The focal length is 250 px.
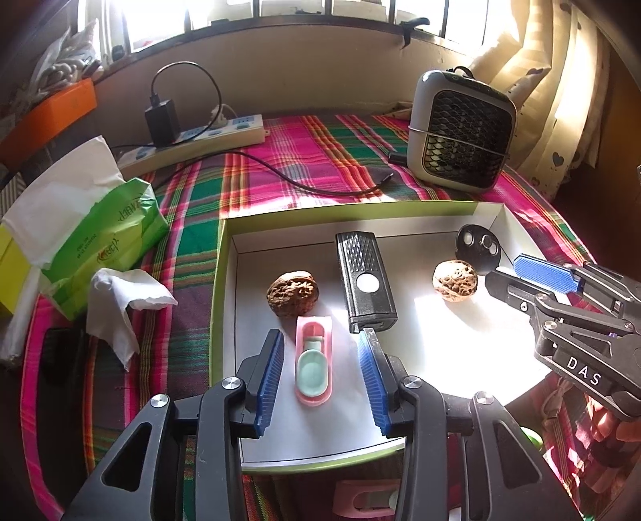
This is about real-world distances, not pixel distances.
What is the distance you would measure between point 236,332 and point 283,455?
0.077m

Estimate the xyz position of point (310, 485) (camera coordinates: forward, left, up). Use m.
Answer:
(0.090, 0.005, -0.107)

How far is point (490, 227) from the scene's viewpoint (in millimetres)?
198

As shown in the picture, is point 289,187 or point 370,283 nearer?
point 370,283

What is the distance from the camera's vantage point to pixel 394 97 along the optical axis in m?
0.431

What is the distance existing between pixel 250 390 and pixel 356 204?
0.130m

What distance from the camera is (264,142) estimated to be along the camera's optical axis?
12.17 inches

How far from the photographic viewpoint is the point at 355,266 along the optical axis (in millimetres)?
144

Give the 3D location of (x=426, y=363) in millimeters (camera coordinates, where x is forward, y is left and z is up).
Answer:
(129, -63, -53)

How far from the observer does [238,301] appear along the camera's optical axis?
153 millimetres

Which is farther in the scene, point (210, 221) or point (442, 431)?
point (210, 221)

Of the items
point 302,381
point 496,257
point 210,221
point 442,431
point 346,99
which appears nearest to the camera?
point 442,431

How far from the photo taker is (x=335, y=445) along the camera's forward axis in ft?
0.336

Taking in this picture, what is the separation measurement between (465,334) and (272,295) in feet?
0.412

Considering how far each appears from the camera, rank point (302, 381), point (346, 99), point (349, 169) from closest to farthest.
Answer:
point (302, 381) → point (349, 169) → point (346, 99)

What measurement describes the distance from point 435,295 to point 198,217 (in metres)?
0.209

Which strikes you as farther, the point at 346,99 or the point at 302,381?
the point at 346,99

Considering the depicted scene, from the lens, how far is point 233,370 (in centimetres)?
12.2

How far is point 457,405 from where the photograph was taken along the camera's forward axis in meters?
0.068

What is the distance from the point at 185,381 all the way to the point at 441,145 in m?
0.289

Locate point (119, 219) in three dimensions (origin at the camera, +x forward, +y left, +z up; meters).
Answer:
(0.155, 0.169, 0.046)

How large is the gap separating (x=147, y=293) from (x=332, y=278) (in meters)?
0.122

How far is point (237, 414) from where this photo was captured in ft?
0.220
